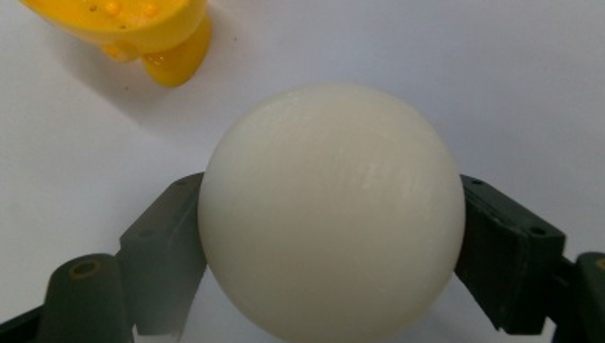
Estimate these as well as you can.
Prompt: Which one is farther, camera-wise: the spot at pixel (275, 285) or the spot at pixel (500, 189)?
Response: The spot at pixel (500, 189)

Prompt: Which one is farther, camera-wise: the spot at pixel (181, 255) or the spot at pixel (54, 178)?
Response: The spot at pixel (54, 178)

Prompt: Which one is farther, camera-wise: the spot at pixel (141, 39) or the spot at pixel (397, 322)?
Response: The spot at pixel (141, 39)

